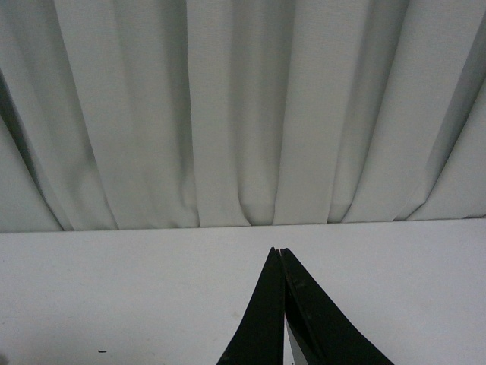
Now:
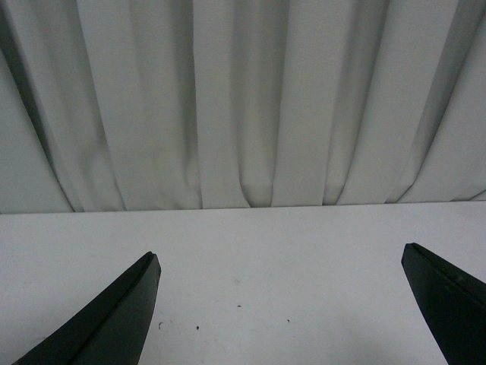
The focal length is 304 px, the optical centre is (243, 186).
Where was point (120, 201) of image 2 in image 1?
[112, 220]
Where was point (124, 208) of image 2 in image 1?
[117, 227]
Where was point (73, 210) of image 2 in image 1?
[62, 229]
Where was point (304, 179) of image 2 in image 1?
[309, 197]
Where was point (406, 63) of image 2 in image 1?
[424, 77]
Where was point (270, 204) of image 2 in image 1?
[272, 223]
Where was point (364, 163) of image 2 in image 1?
[373, 182]
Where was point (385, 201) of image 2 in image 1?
[394, 219]
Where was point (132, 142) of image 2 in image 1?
[122, 160]
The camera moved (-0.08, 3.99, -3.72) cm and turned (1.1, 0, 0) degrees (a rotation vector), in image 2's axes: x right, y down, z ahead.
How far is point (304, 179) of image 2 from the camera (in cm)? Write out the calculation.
In image 1: (309, 197)
Lens distortion: small
With the camera's turn undone = (309, 197) rotated by (-1.1, 0, 0) degrees = (309, 203)
Shift in y = 203 - 179 = 24 px
Pixels from centre = 203 - 186 = 17 px
Depth = (focal length × move down - pixels from centre × move ahead) / shift = (304 × 3.99 - 17 × (-3.72)) / 24 = (1212.96 - (-63.24)) / 24 = 1276.2 / 24 = 53.2 cm
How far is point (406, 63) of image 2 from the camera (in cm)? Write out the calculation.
In image 1: (424, 77)
Lens distortion: small
With the camera's turn undone = (424, 77) rotated by (-1.1, 0, 0) degrees = (423, 84)
Shift in y = 84 - 63 = 21 px
Pixels from centre = 84 - 186 = -102 px
Depth = (focal length × move down - pixels from centre × move ahead) / shift = (304 × 3.99 - (-102) × (-3.72)) / 21 = (1212.96 - 379.44) / 21 = 833.52 / 21 = 39.7 cm
